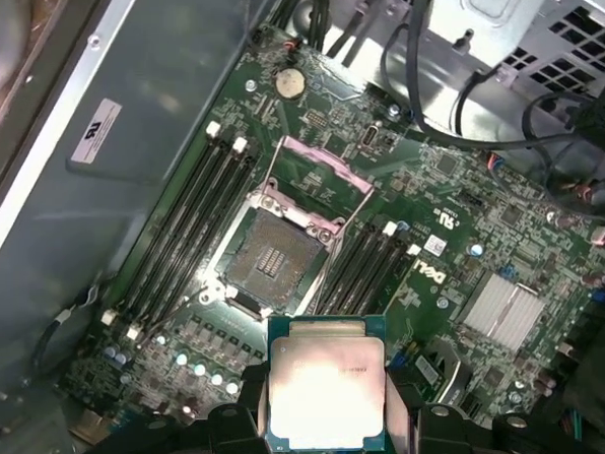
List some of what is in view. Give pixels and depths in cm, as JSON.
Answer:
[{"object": "cpu", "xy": [325, 393], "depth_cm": 14.3}, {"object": "open socket", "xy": [273, 258], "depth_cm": 28.6}, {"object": "motherboard", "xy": [509, 217], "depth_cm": 28.5}]

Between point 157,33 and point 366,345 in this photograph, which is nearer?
point 366,345

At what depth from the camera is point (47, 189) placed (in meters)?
0.164

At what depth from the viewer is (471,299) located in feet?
0.928

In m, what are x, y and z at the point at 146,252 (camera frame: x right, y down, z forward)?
(-0.111, 0.018, 0.286)

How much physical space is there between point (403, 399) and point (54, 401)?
23.4cm

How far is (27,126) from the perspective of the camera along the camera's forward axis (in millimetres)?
137

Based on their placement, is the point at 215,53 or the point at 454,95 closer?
the point at 215,53

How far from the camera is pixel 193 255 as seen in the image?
0.286 metres

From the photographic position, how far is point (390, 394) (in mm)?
136

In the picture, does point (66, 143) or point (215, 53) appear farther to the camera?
point (215, 53)

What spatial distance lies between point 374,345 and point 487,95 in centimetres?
23.3

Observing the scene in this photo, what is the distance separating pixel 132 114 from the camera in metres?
0.195

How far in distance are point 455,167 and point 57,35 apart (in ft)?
0.800

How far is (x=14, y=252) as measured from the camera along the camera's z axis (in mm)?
167

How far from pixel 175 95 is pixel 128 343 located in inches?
7.16

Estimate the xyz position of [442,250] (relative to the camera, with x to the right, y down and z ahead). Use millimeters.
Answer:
(100, 17, 287)

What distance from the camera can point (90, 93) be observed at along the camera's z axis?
157mm
